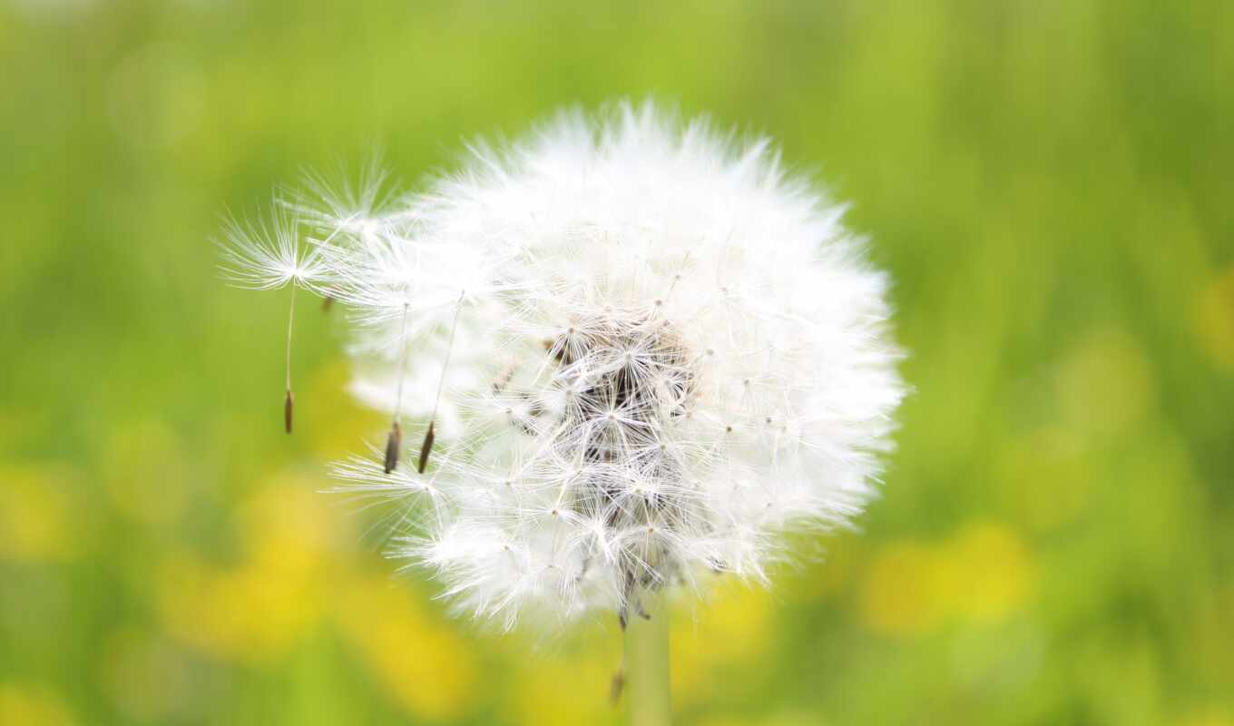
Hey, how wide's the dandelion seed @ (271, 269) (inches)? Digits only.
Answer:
0.3
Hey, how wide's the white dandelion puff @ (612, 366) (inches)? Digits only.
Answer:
1.7
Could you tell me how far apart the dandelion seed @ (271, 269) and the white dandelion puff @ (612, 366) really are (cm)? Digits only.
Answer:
2.7
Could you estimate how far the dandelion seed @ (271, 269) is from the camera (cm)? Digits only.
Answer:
13.6
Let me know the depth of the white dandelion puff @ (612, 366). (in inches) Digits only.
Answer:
5.4
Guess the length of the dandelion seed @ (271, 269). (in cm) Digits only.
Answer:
1.7
